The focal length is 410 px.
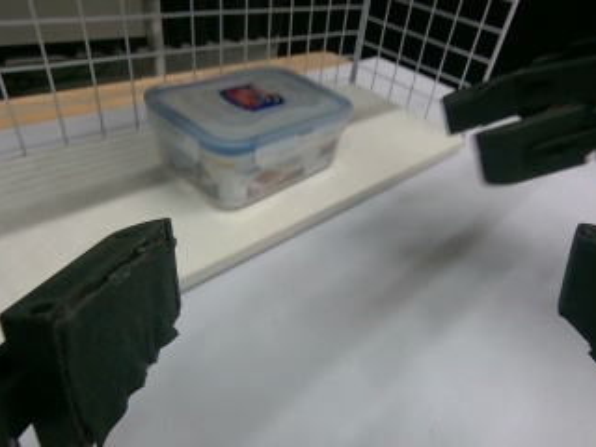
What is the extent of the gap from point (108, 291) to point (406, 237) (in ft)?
0.802

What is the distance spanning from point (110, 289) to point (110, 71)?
1.680 meters

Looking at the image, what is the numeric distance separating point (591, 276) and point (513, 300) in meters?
0.194

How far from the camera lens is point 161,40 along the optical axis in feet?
5.521

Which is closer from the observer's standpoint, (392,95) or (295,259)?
(295,259)

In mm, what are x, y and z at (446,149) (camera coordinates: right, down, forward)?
(141, -70, 374)

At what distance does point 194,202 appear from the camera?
0.267m

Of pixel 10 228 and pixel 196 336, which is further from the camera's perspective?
pixel 10 228

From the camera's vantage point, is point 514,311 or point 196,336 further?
point 514,311

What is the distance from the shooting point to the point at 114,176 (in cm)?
27.7

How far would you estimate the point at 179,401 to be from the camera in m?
0.181

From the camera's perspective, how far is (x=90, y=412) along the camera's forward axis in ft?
0.208

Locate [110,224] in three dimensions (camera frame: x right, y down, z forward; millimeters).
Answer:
(-107, 1, 241)

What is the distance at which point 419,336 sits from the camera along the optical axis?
220 millimetres

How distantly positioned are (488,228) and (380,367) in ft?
0.545

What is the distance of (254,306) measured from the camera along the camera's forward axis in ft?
0.737

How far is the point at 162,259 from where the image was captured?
8.4 cm

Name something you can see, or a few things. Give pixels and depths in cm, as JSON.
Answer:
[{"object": "box", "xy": [248, 131], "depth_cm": 24.1}]
